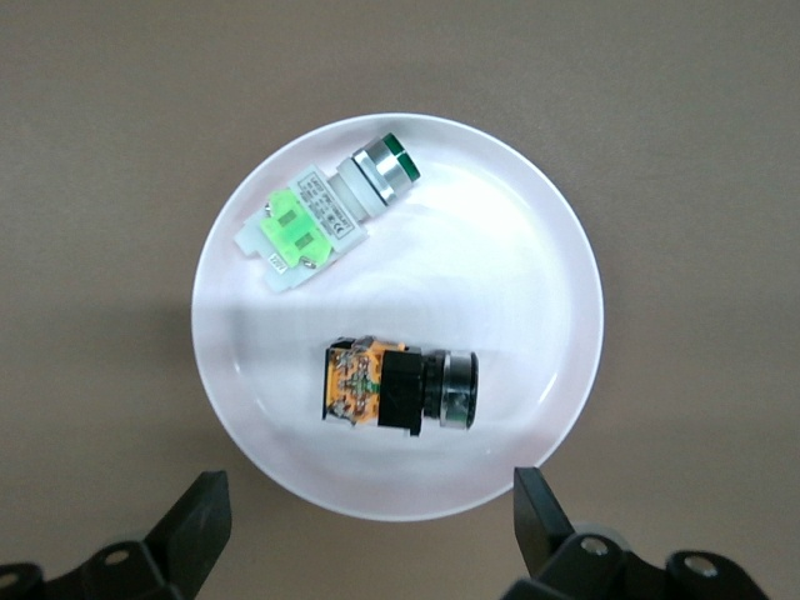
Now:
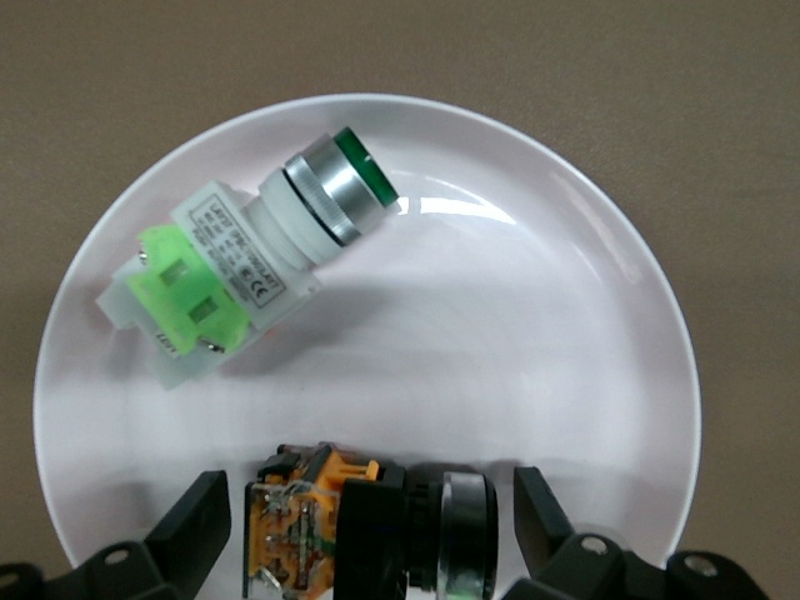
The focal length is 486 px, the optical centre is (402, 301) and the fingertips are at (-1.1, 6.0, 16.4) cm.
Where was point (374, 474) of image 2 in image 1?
[403, 348]
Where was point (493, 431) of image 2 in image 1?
[476, 329]
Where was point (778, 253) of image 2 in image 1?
[659, 216]
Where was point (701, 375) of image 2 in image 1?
[605, 297]
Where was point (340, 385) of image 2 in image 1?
[380, 297]
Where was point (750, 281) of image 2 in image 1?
[640, 235]
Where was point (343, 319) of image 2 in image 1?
[382, 254]
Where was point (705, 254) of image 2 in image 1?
[613, 217]
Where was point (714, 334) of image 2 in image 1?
[616, 270]
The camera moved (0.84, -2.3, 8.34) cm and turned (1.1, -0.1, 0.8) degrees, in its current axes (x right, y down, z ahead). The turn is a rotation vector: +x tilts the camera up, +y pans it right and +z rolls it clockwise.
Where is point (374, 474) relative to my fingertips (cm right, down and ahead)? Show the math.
Same point in image 1: (403, 348)
Lens distortion: small
With the camera's turn undone = (403, 348) rotated by (-1.1, 0.1, -0.8) degrees = (405, 357)
Parallax in y = 357 − 474 = -117 px
Pixels from centre = 357 − 301 = 56 px
Depth = (focal length × move down − pixels from centre × move ahead) ÷ parallax = (486 × (-2.3) − 56 × 8.34) ÷ (-117) = (-1117.8 − 467.04) ÷ (-117) = -1584.84 ÷ (-117) = 13.5 cm
Right of the camera = (x − centre x) × depth ÷ focal length = (374 − 402) × 13.5 ÷ 486 = -0.8 cm
Down from the camera = (y − centre y) × depth ÷ focal length = (474 − 301) × 13.5 ÷ 486 = 4.8 cm
Offset = (right, down, depth) − fingertips = (-0.8, 4.8, 13.5) − (-1.1, 6.0, 16.4) = (0.3, -1.2, -2.9) cm
Between the fingers? maybe
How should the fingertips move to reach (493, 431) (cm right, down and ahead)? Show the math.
Same point in image 1: (476, 329)
Lens distortion: small
With the camera's turn undone = (476, 329) rotated by (-1.1, 0.1, -0.8) degrees = (477, 337)
Parallax in y = 337 − 431 = -94 px
Pixels from centre = 337 − 301 = 36 px
Depth = (focal length × move down − pixels from centre × move ahead) ÷ parallax = (486 × (-2.3) − 36 × 8.34) ÷ (-94) = (-1117.8 − 300.24) ÷ (-94) = -1418.04 ÷ (-94) = 15.1 cm
Right of the camera = (x − centre x) × depth ÷ focal length = (493 − 402) × 15.1 ÷ 486 = 2.8 cm
Down from the camera = (y − centre y) × depth ÷ focal length = (431 − 301) × 15.1 ÷ 486 = 4.0 cm
Offset = (right, down, depth) − fingertips = (2.8, 4.0, 15.1) − (-1.1, 6.0, 16.4) = (3.9, -2.0, -1.3) cm
Between the fingers? no
